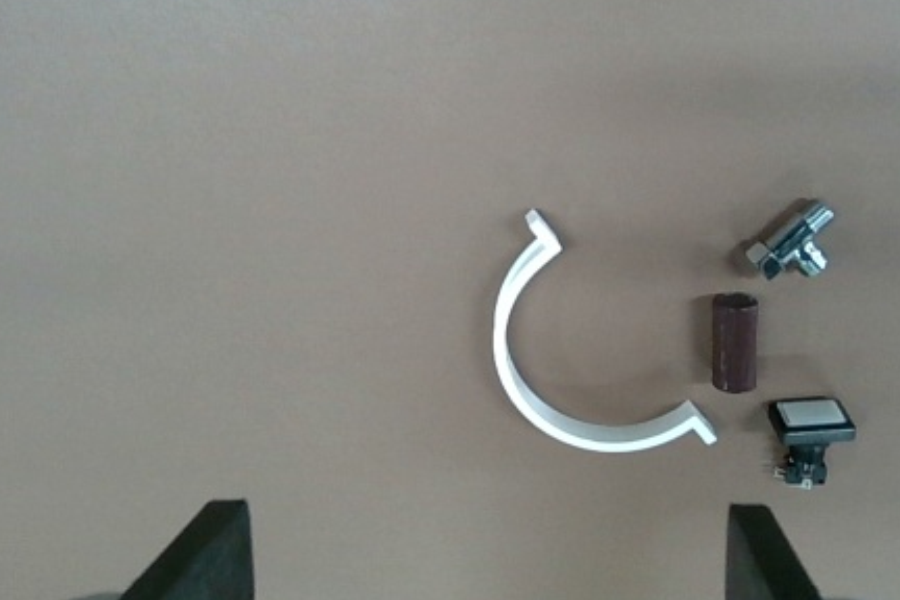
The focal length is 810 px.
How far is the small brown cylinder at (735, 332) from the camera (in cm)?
53.5
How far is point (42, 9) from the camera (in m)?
0.477
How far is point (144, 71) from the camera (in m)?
0.489
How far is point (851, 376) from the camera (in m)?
0.561
